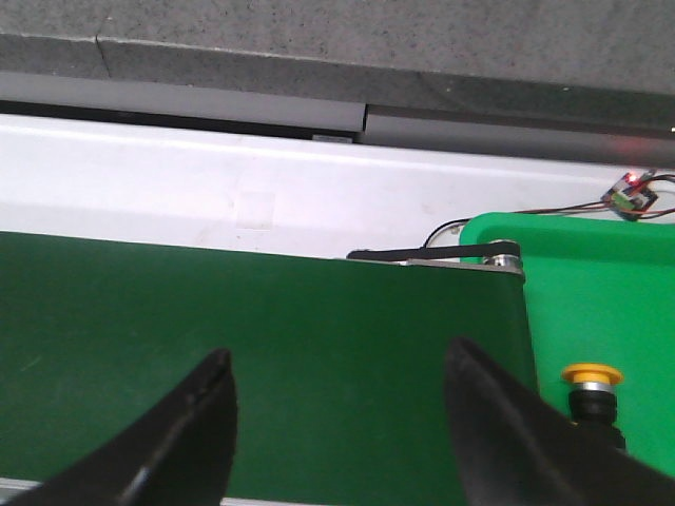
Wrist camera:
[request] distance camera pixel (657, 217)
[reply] 46.6 cm
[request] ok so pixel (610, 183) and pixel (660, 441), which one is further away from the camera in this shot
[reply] pixel (610, 183)
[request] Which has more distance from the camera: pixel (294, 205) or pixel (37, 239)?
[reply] pixel (294, 205)
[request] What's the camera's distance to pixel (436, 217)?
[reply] 45.9 cm
